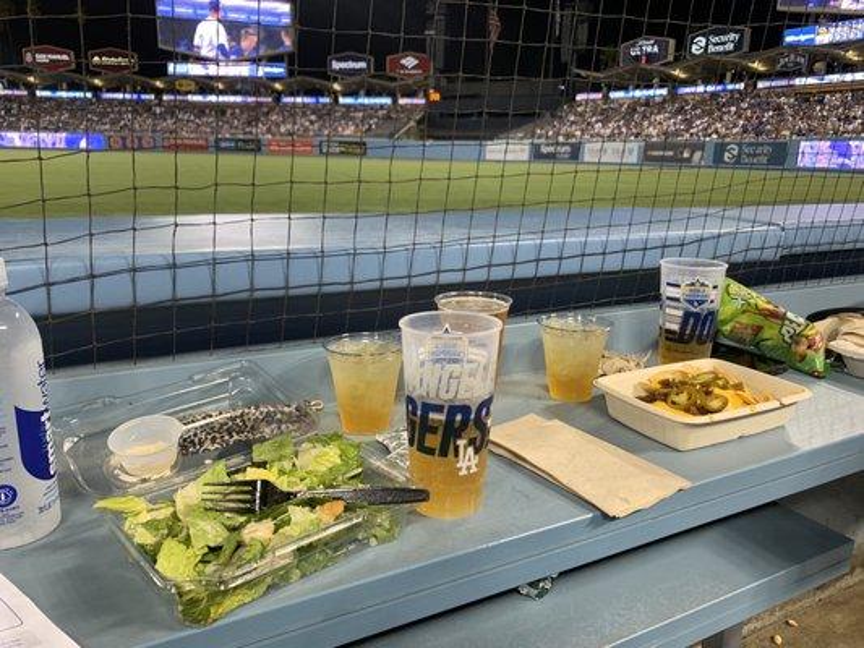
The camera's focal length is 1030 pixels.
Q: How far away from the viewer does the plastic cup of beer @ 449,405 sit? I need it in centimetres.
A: around 78.9 centimetres
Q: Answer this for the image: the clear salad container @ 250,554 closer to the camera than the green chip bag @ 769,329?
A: yep
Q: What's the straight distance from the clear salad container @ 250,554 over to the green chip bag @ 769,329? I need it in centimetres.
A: around 71.3 centimetres
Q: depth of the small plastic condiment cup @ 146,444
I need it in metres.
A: around 0.888 metres
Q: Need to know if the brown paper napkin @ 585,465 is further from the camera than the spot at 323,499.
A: yep
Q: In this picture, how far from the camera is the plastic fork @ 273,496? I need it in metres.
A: around 0.790 metres
